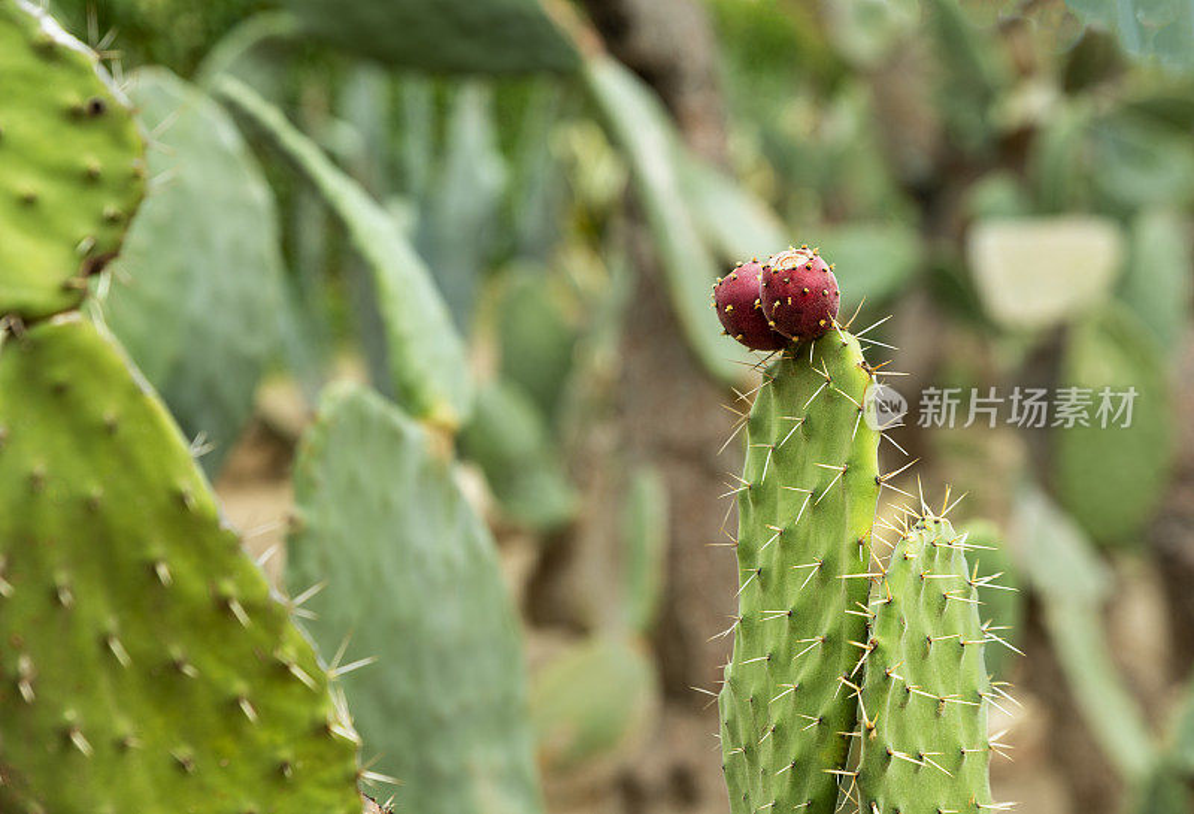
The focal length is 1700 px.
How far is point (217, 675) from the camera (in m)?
0.93
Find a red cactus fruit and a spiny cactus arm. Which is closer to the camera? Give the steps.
Red cactus fruit: pixel (799, 293), depth ≈ 78.7 cm
Spiny cactus arm: pixel (390, 268), depth ≈ 119.9 cm
Depths: 78.7 < 119.9
Closer to the camera: red cactus fruit
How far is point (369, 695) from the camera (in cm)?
118.8
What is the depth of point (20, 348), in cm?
91.6
